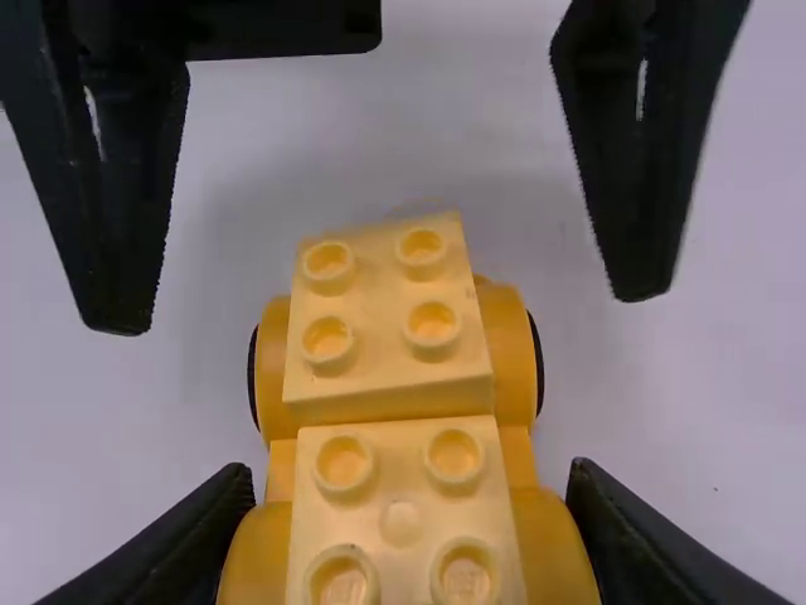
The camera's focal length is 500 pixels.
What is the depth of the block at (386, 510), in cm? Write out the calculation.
True size ≈ 3.1 cm
Opposite edges: (292, 510), (510, 510)
Size in the image = 510 − 292 = 218 px
Depth = focal length × true size / size in the image = 500 × 3.1 / 218 = 7.1 cm
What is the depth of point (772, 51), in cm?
23.3
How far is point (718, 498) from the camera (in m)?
0.108
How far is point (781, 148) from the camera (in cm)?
18.7
